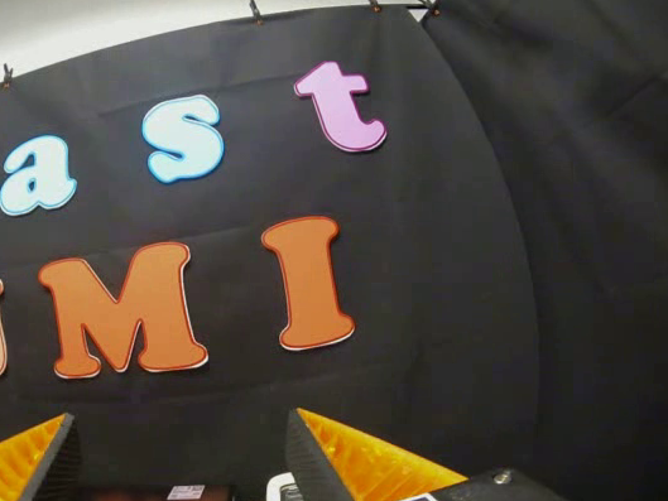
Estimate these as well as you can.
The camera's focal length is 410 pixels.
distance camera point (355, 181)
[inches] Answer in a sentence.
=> Point (355, 181) appears at a camera distance of 34.5 inches.
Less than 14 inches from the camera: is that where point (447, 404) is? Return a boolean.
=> false
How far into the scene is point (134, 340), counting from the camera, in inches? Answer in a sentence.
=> The estimated depth of point (134, 340) from the camera is 28.3 inches.
